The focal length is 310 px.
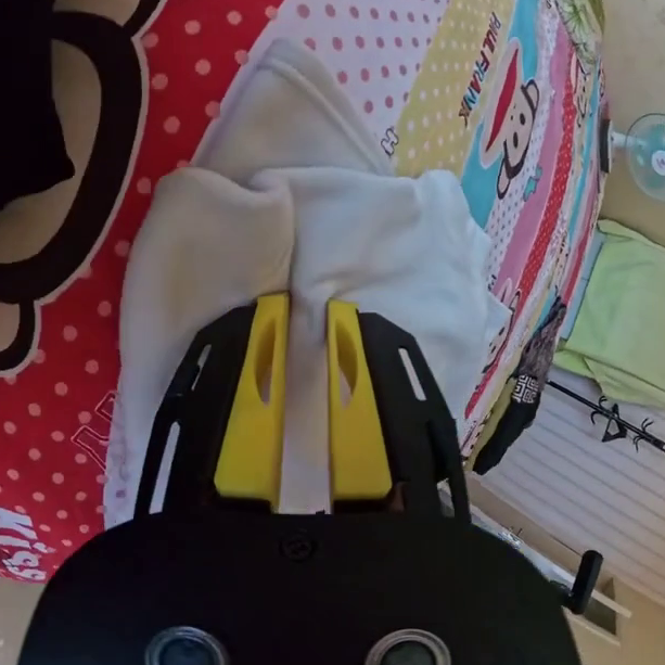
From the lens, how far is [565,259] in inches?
26.42

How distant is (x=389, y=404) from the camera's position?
0.084 metres

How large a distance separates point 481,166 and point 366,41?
0.177 meters

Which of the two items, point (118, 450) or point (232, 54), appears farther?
point (118, 450)

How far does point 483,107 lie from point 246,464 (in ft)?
1.058

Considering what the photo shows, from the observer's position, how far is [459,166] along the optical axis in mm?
229

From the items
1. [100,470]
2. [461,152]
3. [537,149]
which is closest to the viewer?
[100,470]

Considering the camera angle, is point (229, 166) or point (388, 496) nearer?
point (388, 496)

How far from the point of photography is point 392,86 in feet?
0.494

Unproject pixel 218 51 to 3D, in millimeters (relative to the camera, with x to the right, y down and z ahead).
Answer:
(-46, -117, 88)

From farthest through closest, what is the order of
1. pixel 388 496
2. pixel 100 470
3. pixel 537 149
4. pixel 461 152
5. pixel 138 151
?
pixel 537 149 → pixel 461 152 → pixel 100 470 → pixel 138 151 → pixel 388 496

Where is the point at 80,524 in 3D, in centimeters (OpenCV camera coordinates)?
(-15.4, 12.5, 13.0)

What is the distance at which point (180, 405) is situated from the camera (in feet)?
0.251

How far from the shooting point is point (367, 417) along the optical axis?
0.081 m

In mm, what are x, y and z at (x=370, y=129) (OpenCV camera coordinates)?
(24, -119, 156)

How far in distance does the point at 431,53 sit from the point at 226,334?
0.231 meters

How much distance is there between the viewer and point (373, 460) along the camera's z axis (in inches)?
2.81

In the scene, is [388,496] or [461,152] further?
[461,152]

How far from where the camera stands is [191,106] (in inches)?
3.75

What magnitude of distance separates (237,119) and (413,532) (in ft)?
0.506

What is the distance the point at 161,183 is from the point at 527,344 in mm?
825

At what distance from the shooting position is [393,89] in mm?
152
